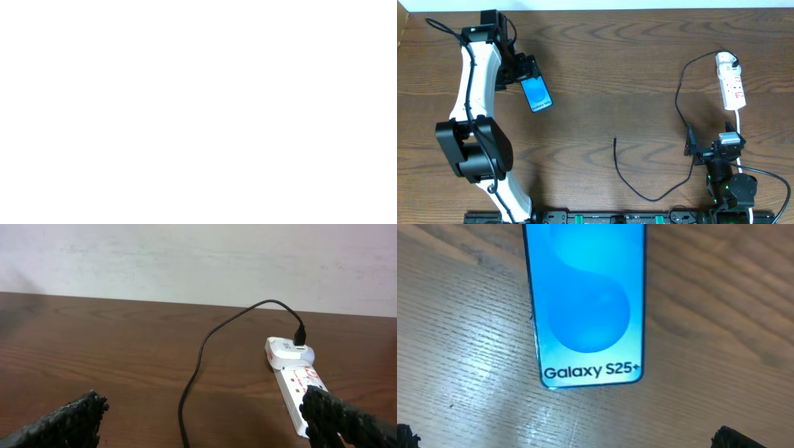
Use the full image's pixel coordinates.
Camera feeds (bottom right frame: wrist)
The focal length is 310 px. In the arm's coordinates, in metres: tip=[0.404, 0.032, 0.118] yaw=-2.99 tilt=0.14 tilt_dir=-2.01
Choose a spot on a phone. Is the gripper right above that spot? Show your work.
Phone: at (583, 268)
Where the gripper would land: (550, 325)
Offset right in the picture ≈ 0.020 m
Offset up in the picture ≈ 0.038 m
Picture right, in the arm's axes = (cos(yaw), sin(yaw)) = (cos(-2.99), sin(-2.99)) = (-0.989, -0.151)
Picture up, in the arm's axes = (-sin(yaw), cos(yaw)) = (0.151, -0.989)
Move = offset right × picture right + offset up × picture up = 0.020 × (-0.989, -0.151) + 0.038 × (0.151, -0.989) = (-0.014, -0.041) m
Goal = tip + move = (0.404, 0.032) + (-0.014, -0.041) = (0.390, -0.009) m
Length of the move = √((-0.014)² + (-0.041)²) = 0.043 m
Lined up (within 0.02 m)? 0.043 ≥ 0.02, so no
